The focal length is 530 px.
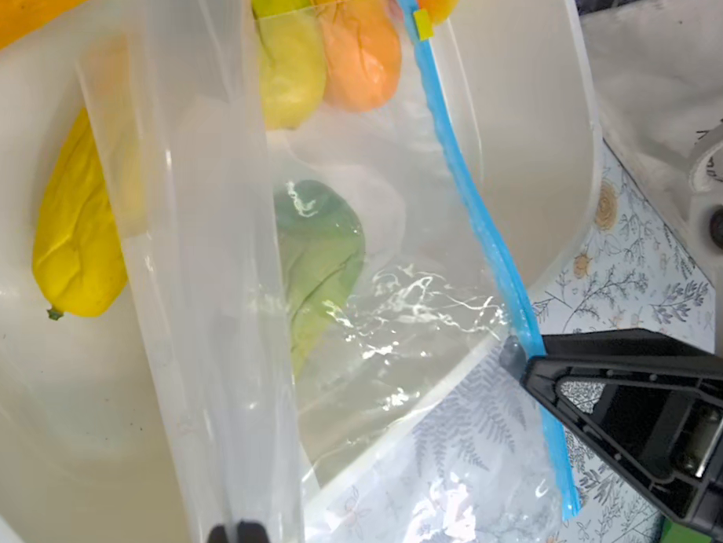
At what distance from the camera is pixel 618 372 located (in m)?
0.289

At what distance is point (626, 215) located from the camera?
0.530m

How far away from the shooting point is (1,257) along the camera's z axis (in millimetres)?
198

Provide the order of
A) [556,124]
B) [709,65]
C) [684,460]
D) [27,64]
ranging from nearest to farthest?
[27,64]
[684,460]
[556,124]
[709,65]

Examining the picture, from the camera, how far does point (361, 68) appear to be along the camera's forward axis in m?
0.259

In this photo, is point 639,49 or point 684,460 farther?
point 639,49

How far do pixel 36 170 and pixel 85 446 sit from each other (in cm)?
12.1

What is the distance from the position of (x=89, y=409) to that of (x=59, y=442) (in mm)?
19

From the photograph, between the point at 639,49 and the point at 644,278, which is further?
the point at 644,278

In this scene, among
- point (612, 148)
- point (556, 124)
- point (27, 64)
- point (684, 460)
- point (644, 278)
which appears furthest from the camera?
point (644, 278)

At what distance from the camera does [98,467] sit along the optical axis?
0.750ft

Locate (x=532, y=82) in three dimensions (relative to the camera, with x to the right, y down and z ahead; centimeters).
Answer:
(9.5, -10.4, 34.2)

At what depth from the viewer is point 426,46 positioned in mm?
288

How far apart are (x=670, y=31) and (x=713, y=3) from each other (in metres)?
0.025

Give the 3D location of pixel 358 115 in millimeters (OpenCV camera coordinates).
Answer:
(-4, -72, 267)

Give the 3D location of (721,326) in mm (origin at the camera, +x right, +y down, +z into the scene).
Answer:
(164, 23, 305)

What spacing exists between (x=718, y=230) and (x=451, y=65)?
162mm

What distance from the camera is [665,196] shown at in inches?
20.93

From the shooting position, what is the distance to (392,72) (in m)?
0.270

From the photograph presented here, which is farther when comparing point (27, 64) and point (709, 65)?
point (709, 65)

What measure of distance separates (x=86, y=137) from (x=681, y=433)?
11.25 inches

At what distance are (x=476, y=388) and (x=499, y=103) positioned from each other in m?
0.171

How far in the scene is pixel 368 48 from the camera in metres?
0.258
